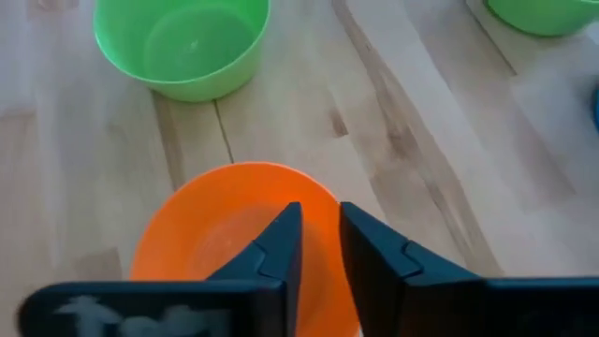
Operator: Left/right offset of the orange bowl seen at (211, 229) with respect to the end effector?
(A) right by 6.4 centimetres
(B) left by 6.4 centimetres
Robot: B
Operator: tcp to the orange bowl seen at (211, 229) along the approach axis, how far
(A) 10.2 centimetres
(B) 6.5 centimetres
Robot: B
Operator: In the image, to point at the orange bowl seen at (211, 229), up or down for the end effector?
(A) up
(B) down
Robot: B
